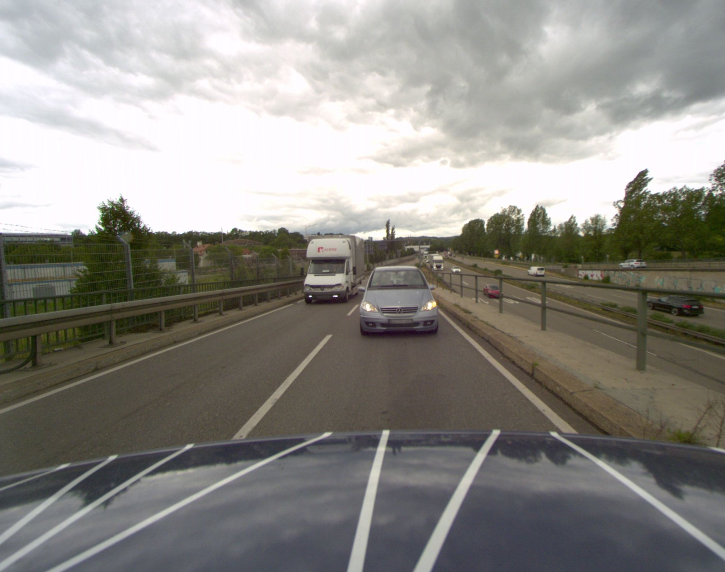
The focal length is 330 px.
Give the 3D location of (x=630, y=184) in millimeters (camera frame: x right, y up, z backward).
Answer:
(55874, 21250, -62939)

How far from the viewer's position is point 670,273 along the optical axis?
37892 millimetres

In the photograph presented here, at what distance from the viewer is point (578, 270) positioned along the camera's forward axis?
193ft

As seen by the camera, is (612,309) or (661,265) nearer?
(612,309)

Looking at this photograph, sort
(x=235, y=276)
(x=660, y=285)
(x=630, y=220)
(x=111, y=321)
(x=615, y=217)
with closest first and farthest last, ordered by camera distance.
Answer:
(x=111, y=321), (x=235, y=276), (x=660, y=285), (x=630, y=220), (x=615, y=217)

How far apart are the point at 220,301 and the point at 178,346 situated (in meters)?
2.88

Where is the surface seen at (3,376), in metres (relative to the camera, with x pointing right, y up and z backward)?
(-5.44, -1.36, -5.50)

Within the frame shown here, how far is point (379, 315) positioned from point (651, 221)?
63.5 meters

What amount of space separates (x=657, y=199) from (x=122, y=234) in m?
67.9

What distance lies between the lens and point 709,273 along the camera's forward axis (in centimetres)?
3281

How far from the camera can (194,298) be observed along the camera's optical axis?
1060cm

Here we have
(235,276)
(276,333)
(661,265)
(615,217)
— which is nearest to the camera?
(276,333)

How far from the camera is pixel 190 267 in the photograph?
1059 cm

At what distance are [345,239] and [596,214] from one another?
3272 inches

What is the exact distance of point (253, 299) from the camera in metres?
14.5

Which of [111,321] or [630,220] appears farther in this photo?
[630,220]

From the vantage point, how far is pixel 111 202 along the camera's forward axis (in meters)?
11.0

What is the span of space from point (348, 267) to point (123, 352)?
33.9 ft

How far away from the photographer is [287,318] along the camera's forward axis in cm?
1137

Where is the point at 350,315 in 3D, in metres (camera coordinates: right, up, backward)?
(-0.38, -1.00, -11.60)

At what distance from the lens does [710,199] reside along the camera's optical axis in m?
41.3

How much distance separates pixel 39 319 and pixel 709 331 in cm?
3039
